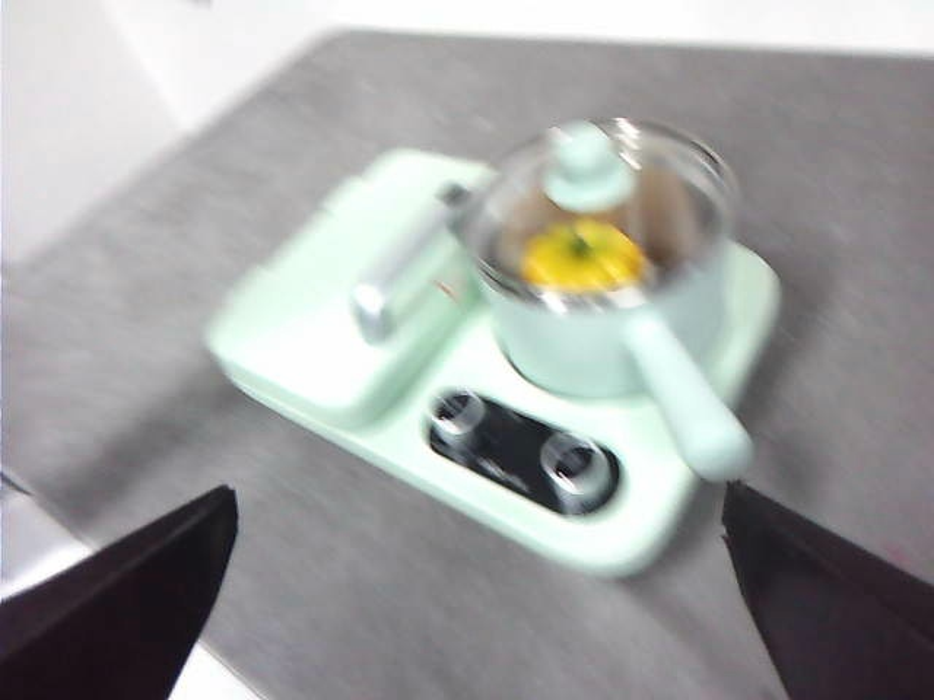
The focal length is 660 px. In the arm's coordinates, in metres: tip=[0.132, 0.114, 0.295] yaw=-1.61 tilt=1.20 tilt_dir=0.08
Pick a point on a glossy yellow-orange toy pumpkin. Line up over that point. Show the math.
Glossy yellow-orange toy pumpkin: at (584, 255)
Spot straight below the gripper: below the image
Offset right in the image ≈ 0.025 m
Offset up in the image ≈ 0.277 m
Image right, in the arm's axes = (cos(yaw), sin(yaw)) = (cos(-1.61), sin(-1.61)) = (-0.039, -0.999)
Image up, in the arm's axes = (-sin(yaw), cos(yaw)) = (0.999, -0.039)
Move = offset right * image right + offset up * image up = 0.025 * (-0.039, -0.999) + 0.277 * (0.999, -0.039) = (0.276, -0.036) m
Goal = tip + move = (0.132, 0.114) + (0.276, -0.036) = (0.408, 0.078) m
Length of the move = sqrt(0.276^2 + (-0.036)^2) = 0.278 m
Lined up already (within 0.02 m)? 0.278 >= 0.02, so no
